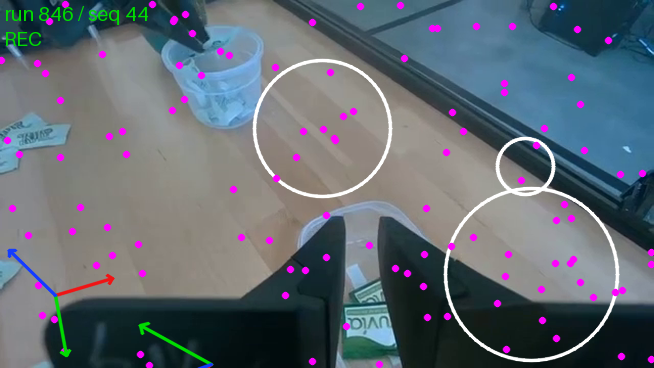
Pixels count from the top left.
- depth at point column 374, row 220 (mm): 322
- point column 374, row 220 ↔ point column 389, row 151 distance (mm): 103
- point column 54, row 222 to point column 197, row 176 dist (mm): 138
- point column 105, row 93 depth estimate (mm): 452
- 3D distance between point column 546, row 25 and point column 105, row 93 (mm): 3191
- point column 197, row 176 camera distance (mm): 359
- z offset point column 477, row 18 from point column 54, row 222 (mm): 2295
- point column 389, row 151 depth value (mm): 390
